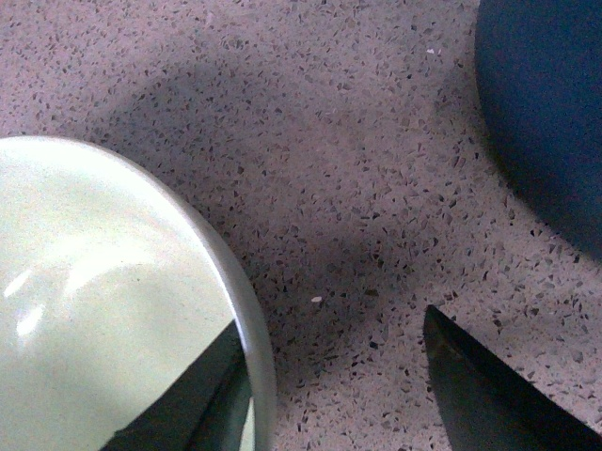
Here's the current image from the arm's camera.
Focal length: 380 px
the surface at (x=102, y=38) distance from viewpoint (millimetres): 149
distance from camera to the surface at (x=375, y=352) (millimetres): 117
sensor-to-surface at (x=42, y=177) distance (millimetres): 97
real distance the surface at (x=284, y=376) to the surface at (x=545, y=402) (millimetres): 77
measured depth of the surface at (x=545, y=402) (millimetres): 65
